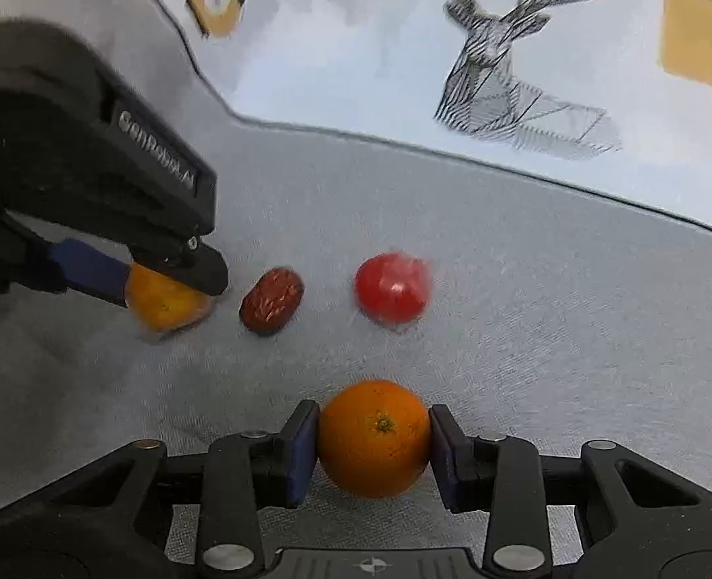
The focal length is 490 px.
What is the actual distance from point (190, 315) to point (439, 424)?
0.425 ft

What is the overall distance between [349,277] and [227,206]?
9.2cm

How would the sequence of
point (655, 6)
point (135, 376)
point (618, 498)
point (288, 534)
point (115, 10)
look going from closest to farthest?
point (618, 498) < point (288, 534) < point (135, 376) < point (115, 10) < point (655, 6)

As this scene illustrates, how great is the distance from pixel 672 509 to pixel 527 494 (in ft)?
0.081

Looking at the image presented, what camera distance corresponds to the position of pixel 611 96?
290 mm

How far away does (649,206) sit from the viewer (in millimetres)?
250

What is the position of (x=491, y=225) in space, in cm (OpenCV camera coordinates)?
(7.1, -3.4, 25.3)

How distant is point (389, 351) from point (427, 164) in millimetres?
130

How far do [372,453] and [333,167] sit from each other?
8.13 inches

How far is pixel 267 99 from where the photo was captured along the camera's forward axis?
0.338 metres

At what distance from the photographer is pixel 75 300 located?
24.1cm

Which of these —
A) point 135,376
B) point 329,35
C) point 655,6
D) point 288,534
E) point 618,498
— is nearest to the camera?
point 618,498

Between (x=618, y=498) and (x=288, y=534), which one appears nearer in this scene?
(x=618, y=498)

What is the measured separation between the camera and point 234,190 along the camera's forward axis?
11.22 inches

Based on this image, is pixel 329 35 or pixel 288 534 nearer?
pixel 288 534

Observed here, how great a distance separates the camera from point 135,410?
0.658ft

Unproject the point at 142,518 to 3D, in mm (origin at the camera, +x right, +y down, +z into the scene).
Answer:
(-34, 36, 67)

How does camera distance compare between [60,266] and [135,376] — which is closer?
[60,266]

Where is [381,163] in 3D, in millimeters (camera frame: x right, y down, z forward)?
(15, -76, 291)

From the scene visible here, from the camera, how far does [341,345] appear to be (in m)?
0.215

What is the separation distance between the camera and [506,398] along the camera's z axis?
0.630 ft

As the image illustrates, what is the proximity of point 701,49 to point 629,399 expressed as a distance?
267mm

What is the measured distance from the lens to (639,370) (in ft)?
0.625
